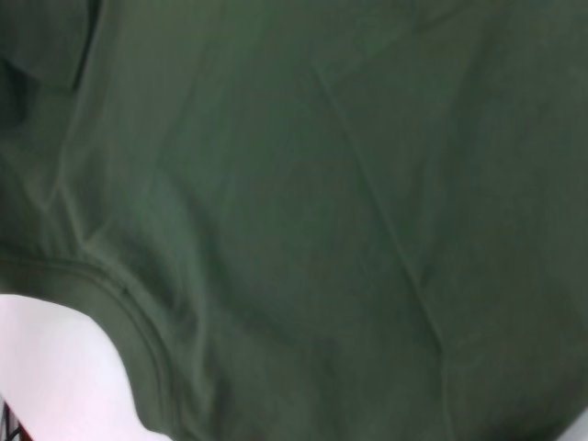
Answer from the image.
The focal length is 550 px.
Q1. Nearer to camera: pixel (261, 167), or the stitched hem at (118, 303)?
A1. pixel (261, 167)

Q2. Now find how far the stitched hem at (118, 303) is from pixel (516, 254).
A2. 21.4 centimetres

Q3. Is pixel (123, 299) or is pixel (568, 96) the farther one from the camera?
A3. pixel (123, 299)

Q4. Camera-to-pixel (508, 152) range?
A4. 20.7 centimetres

